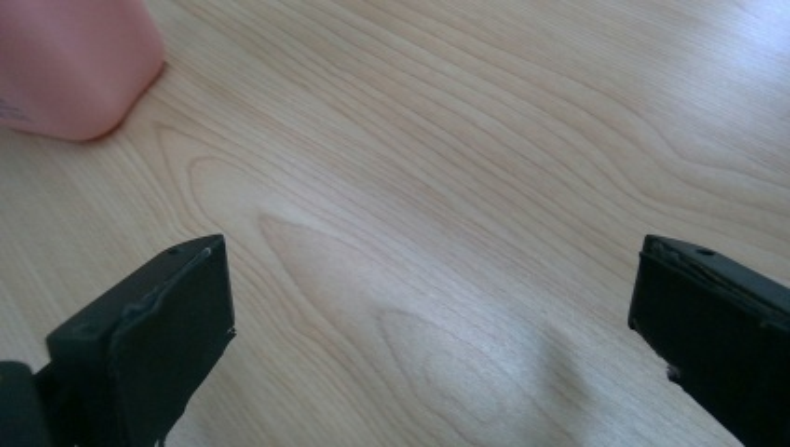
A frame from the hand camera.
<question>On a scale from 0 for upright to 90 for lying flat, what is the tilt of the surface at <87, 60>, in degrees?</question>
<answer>2</answer>
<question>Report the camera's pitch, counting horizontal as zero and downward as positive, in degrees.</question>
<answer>60</answer>
